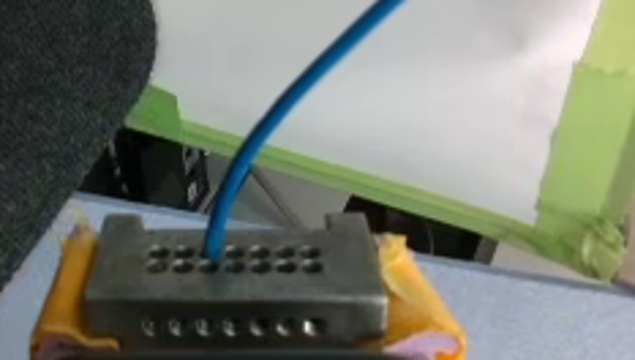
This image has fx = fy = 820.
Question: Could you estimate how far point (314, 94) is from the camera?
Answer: 19.4 inches

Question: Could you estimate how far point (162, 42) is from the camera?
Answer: 20.8 inches

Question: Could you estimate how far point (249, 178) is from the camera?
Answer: 46.1 inches

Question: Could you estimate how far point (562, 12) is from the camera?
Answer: 15.0 inches

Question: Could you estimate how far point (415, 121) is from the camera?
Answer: 18.5 inches

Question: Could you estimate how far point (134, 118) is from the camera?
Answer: 23.4 inches

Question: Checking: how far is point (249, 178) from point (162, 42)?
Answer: 25.5 inches

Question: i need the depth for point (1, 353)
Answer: 28.3 inches

